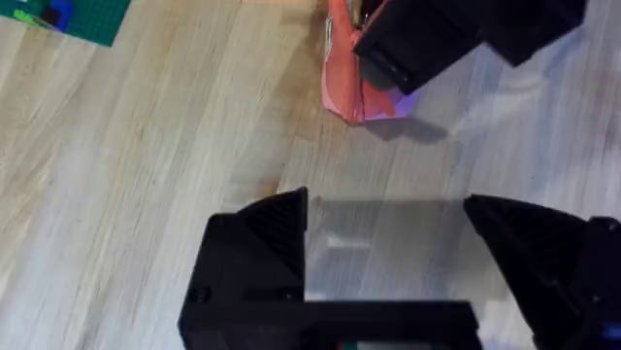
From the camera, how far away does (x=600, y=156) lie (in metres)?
0.28

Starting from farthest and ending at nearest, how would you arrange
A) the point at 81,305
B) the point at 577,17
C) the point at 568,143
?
1. the point at 81,305
2. the point at 568,143
3. the point at 577,17

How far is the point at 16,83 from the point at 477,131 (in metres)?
0.46

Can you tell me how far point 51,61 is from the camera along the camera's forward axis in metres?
0.37

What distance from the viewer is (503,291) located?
0.28m

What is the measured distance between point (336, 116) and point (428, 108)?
3.17 inches

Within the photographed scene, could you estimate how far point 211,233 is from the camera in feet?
0.47

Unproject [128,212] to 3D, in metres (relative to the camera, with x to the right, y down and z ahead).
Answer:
(-0.168, 0.031, 0.332)

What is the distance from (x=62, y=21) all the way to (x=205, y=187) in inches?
9.25

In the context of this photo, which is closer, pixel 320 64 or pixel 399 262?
pixel 399 262

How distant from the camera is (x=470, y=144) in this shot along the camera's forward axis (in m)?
0.30

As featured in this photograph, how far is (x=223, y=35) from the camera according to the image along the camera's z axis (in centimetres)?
34.7

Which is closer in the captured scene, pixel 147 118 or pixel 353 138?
pixel 353 138

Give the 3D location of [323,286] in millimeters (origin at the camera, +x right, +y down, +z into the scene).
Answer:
(13, 90, 297)

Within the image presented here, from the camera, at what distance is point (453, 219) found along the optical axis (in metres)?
0.29

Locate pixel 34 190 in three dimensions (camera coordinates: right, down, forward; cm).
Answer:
(-27.1, 1.1, 35.0)

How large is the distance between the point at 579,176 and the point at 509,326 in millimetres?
132

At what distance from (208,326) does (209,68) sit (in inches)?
11.33

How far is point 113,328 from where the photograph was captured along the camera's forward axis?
316 millimetres

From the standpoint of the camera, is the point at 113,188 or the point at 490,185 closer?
the point at 490,185

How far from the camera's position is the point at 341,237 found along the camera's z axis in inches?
11.86

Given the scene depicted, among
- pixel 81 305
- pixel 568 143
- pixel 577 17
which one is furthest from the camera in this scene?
pixel 81 305

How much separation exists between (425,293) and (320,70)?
8.42 inches
